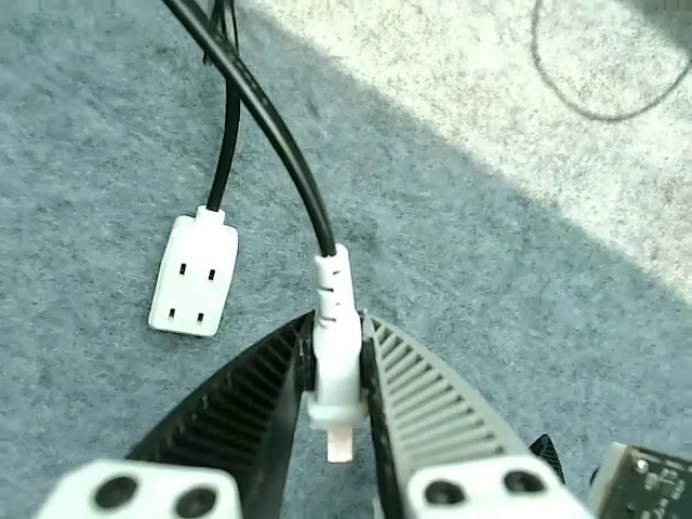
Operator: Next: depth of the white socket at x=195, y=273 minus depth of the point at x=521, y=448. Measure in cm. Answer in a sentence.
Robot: The additional distance from the camera to the white socket at x=195, y=273, beyond the point at x=521, y=448, is 12.6 cm.
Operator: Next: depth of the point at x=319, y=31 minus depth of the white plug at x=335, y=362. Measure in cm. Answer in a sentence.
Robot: The additional distance from the camera to the point at x=319, y=31, beyond the white plug at x=335, y=362, is 9.5 cm.
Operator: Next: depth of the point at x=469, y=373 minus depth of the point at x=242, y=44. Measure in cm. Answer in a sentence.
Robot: The additional distance from the camera to the point at x=469, y=373, beyond the point at x=242, y=44, is 6.6 cm.
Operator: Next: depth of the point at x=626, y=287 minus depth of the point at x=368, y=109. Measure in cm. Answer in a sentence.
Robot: The additional distance from the camera to the point at x=626, y=287, beyond the point at x=368, y=109, is 5.4 cm.
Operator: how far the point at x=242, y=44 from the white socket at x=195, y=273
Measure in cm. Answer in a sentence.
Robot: The point at x=242, y=44 and the white socket at x=195, y=273 are 9.9 cm apart.
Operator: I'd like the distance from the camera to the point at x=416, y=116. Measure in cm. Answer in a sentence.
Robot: The scene depth at the point at x=416, y=116 is 23.0 cm.
